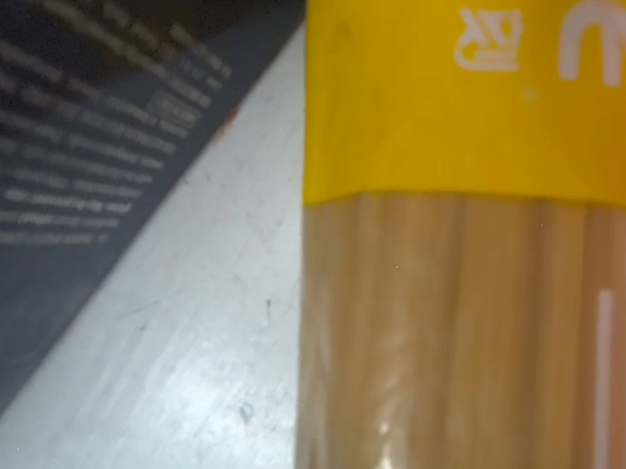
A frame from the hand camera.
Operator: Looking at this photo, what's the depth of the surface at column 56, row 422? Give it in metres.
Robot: Depth: 0.125 m.
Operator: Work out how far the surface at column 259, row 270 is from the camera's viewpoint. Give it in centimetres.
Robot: I'd say 11.3 cm.
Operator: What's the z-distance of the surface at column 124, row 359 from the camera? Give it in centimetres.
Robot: Roughly 12.1 cm from the viewpoint.
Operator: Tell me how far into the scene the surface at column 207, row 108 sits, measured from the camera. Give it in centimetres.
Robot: 10.8 cm, roughly.
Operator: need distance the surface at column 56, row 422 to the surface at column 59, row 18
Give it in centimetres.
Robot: 8.5 cm
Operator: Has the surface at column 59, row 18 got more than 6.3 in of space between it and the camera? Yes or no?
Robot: no
